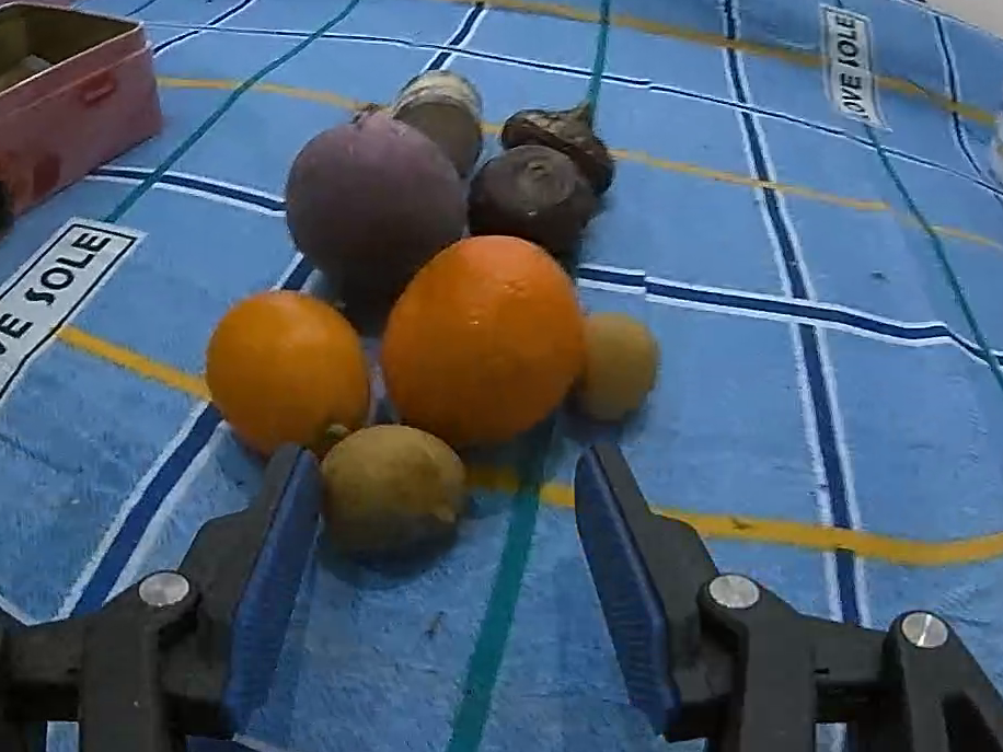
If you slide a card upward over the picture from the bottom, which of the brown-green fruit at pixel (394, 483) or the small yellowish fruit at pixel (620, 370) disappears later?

the small yellowish fruit

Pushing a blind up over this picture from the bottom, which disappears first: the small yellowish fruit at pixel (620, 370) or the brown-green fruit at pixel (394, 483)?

the brown-green fruit

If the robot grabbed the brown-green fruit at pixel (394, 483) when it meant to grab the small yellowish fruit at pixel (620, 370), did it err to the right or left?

left

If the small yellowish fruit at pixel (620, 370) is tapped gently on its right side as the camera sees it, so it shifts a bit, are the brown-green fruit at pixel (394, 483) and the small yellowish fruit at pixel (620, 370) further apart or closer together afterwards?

closer together

